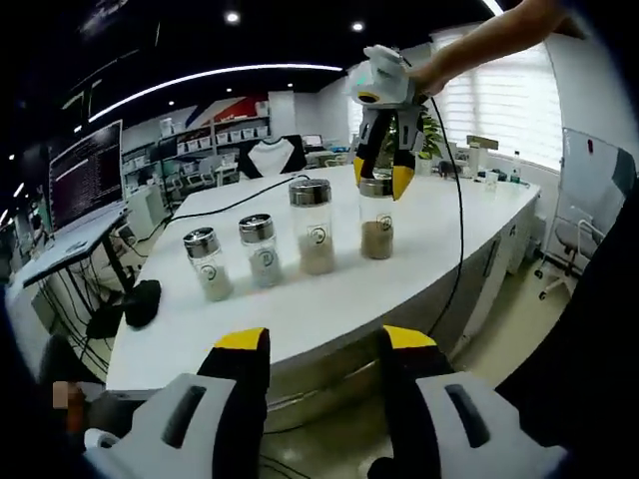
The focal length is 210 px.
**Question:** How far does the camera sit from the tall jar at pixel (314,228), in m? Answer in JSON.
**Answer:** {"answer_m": 0.269}

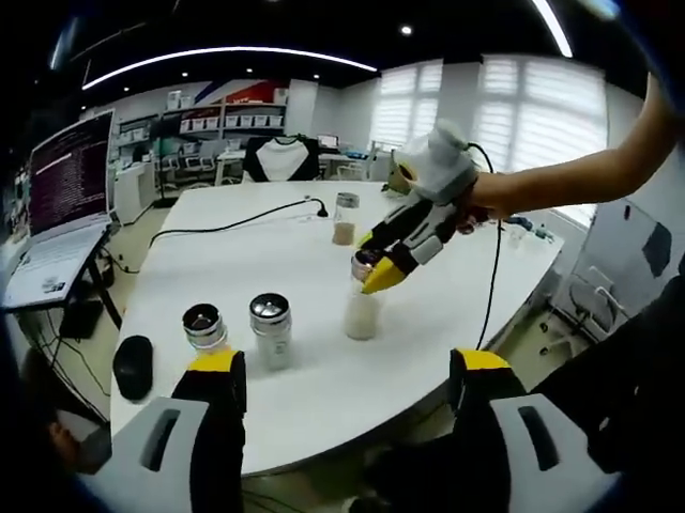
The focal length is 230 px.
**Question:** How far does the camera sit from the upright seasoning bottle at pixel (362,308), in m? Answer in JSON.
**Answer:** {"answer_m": 0.282}

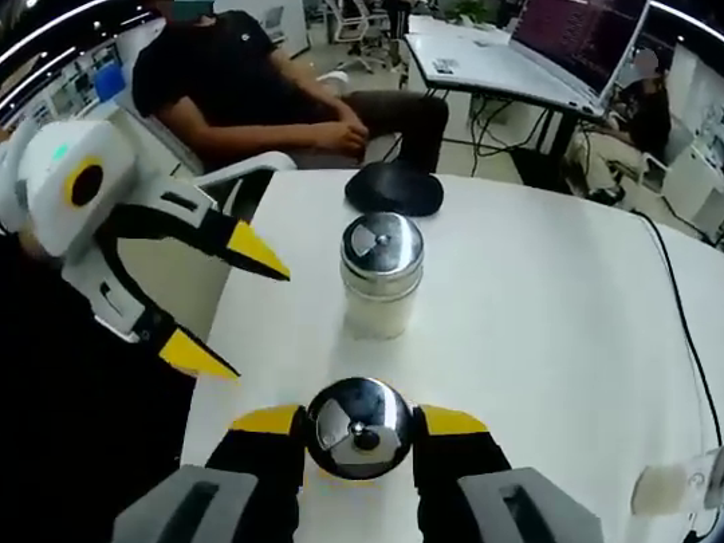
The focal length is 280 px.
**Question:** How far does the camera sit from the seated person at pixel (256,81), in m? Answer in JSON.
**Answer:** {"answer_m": 0.598}

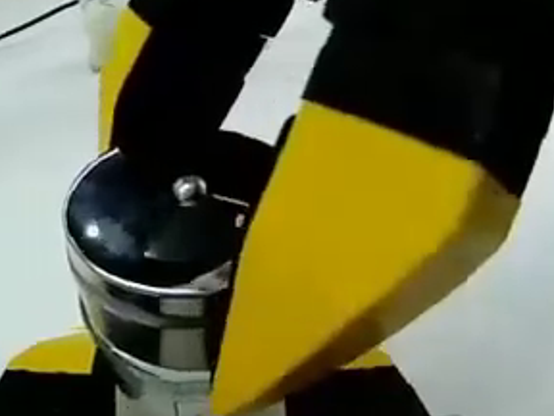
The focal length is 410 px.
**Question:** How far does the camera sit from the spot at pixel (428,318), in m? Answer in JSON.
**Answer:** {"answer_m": 0.157}

